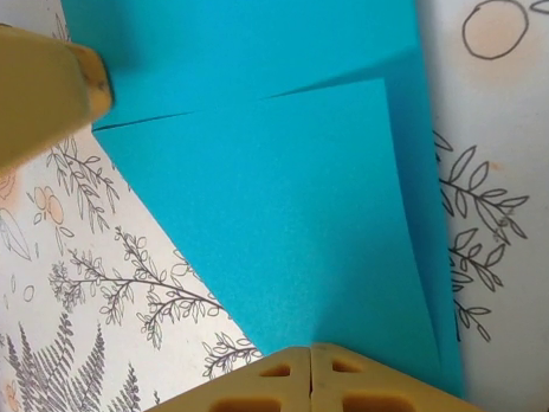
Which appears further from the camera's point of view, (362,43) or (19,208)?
(19,208)

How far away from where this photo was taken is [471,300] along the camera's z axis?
0.231 feet

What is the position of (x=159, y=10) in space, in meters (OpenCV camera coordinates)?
(-0.025, -0.042, 0.101)

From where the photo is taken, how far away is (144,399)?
0.475ft

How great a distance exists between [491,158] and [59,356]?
0.567 feet

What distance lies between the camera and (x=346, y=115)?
7.7 cm

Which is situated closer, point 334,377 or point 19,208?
point 334,377

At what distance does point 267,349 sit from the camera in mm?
103

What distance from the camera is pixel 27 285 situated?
0.186 meters

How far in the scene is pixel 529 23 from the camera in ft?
0.189

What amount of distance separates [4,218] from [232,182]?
132mm

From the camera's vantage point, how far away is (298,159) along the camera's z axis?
0.279ft

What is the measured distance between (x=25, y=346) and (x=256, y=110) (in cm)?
16.8

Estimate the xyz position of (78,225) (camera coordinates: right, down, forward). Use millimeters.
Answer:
(-60, 6, 149)

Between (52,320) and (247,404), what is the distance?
5.14 inches

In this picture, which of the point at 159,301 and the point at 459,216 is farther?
the point at 159,301

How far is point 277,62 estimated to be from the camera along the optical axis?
8.3 centimetres
